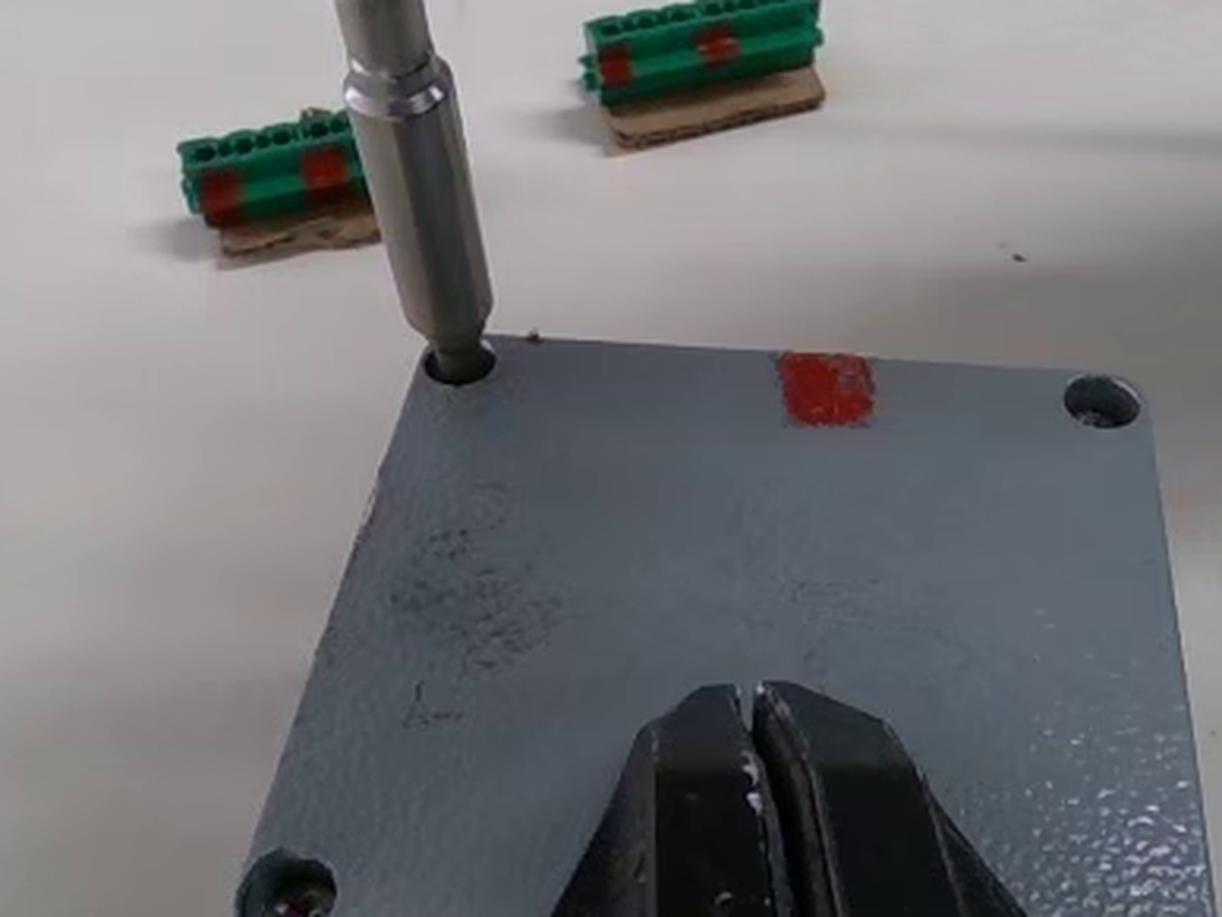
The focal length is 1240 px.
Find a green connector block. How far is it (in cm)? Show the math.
Location: (644, 55)
Edge pixels: (584, 70), (817, 14)
Size in pixels = √((817 - 584)² + (70 - 14)²) = 240 px
True size ≈ 4.8 cm
Distance = focal length × true size / size in pixels = 1240 × 4.8 / 240 = 24.8 cm
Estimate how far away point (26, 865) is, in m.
0.16
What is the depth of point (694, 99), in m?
0.25
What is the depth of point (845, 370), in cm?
13.1
